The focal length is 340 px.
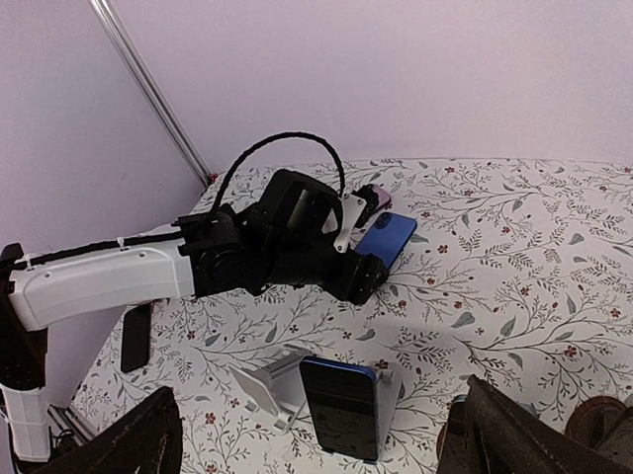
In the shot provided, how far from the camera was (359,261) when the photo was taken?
40.6 cm

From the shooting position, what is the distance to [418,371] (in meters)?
0.38

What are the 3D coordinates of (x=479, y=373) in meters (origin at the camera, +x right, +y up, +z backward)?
(0.192, -0.165, -0.346)

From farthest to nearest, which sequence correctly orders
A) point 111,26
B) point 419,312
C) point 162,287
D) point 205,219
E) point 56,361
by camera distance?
point 111,26 → point 56,361 → point 419,312 → point 205,219 → point 162,287

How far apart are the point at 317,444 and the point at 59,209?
663 mm

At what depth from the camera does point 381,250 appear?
20.48 inches

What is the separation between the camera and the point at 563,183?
48.1cm

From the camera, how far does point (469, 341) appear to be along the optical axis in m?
0.38

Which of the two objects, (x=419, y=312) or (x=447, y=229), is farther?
(x=447, y=229)

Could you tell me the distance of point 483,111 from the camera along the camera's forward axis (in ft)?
1.72

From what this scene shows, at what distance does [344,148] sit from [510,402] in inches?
26.70

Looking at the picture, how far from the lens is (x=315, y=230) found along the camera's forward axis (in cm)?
34.8

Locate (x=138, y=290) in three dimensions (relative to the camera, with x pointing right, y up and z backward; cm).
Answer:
(-16.2, -5.1, -27.3)

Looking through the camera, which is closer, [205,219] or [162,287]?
[162,287]

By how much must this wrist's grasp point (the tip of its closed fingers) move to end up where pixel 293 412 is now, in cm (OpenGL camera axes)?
(-3.2, -17.3, -29.3)

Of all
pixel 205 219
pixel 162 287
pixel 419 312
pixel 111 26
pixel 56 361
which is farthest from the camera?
pixel 111 26

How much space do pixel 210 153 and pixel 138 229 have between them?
281mm

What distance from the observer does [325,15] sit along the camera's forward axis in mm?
496

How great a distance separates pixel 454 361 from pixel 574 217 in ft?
1.02

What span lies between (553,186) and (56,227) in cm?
96.7

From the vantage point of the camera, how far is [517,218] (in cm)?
47.2

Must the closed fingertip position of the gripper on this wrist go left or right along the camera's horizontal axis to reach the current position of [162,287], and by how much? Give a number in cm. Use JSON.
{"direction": "left", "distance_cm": 14.4}

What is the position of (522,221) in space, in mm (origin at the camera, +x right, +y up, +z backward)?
(323, 21, -465)

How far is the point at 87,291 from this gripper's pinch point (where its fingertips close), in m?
0.26

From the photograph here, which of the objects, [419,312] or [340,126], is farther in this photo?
[340,126]

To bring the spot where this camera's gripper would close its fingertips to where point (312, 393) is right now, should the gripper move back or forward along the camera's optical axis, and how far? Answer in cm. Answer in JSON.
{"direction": "forward", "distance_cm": 20.0}

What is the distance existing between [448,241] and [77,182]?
74.6 cm
